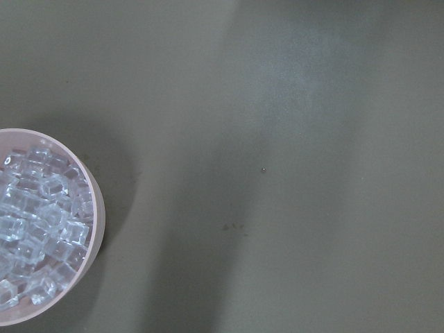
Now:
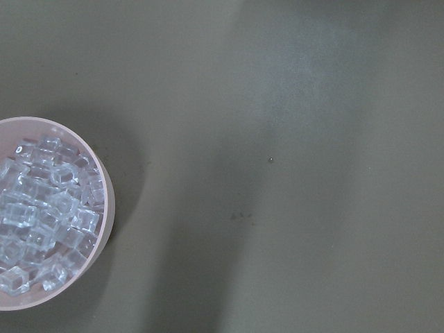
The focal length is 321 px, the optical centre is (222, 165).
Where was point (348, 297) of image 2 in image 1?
[341, 309]
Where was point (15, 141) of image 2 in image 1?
[4, 152]
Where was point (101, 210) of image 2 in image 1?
[91, 222]
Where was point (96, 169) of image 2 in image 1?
[85, 180]
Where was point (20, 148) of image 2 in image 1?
[9, 159]
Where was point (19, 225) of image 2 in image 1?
[7, 238]
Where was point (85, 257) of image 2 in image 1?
[75, 271]
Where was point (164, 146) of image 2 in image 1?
[155, 156]
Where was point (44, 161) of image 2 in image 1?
[33, 172]
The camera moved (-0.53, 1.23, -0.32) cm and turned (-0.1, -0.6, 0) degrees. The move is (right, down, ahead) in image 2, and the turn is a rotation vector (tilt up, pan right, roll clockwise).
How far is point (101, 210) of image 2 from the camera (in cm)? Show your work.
In image 1: (91, 222)
Lens distortion: small
With the camera's turn undone = (91, 222) rotated by (0.1, 0.6, 0) degrees = (95, 221)
Parallax in y = 221 - 210 = 11 px
Pixels from centre = 221 - 165 = 56 px
Depth = (focal length × move down - pixels from centre × move ahead) / parallax = (321 × 1.23 - 56 × (-0.32)) / 11 = (394.83 - (-17.92)) / 11 = 412.75 / 11 = 37.5 cm
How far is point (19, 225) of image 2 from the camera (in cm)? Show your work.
In image 1: (7, 238)
Lens distortion: small
With the camera's turn undone = (7, 238) rotated by (0.1, 0.6, 0) degrees = (12, 237)
Parallax in y = 237 - 225 = 12 px
Pixels from centre = 237 - 165 = 72 px
Depth = (focal length × move down - pixels from centre × move ahead) / parallax = (321 × 1.23 - 72 × (-0.32)) / 12 = (394.83 - (-23.04)) / 12 = 417.87 / 12 = 34.8 cm
